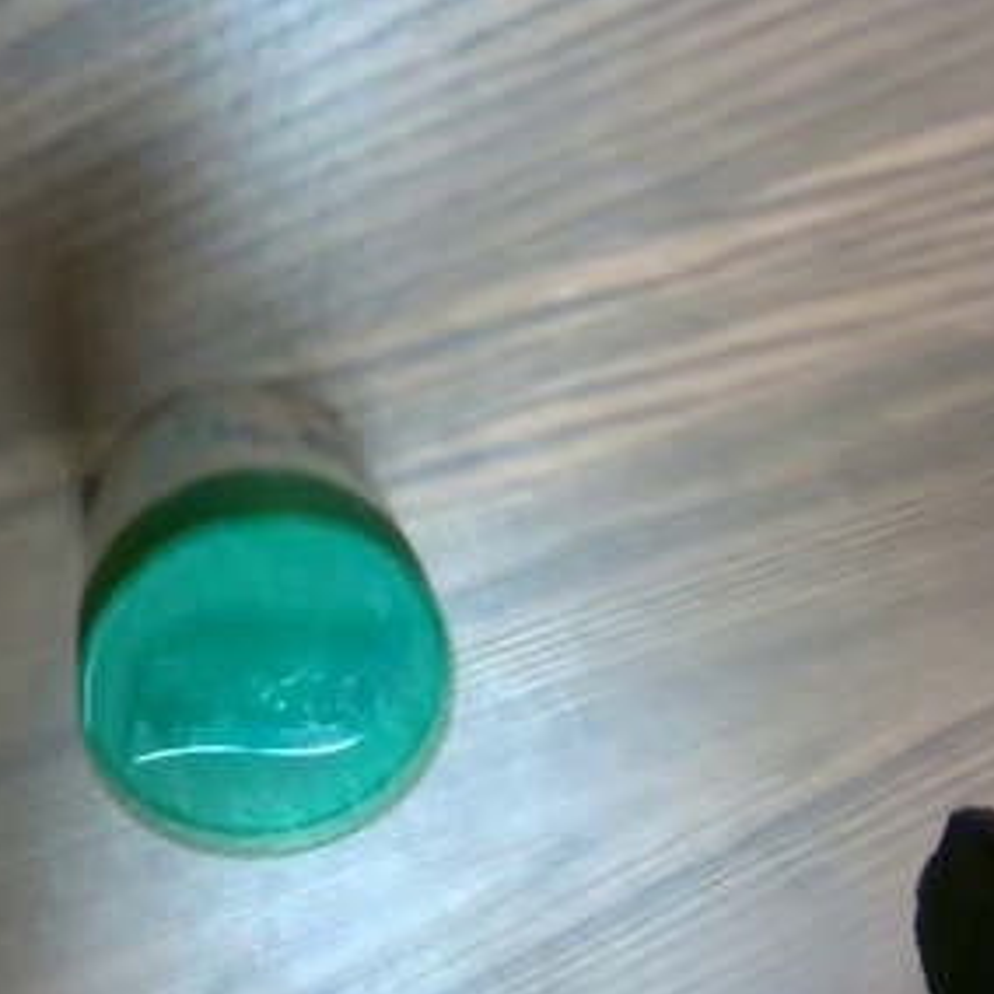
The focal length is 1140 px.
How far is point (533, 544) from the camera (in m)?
0.292
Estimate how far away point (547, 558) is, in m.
0.293
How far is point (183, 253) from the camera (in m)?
0.253
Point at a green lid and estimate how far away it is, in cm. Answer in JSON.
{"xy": [267, 645], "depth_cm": 19.3}
